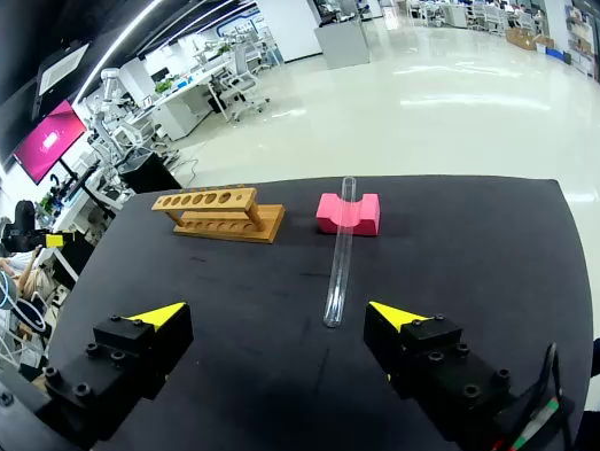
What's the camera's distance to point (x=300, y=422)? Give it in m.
0.195
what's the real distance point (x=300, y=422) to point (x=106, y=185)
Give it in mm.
2651
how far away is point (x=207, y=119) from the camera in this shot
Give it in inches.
143.3
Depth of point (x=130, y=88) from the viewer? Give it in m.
4.702
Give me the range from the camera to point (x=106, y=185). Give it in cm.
186.4
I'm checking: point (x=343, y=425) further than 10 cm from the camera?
yes
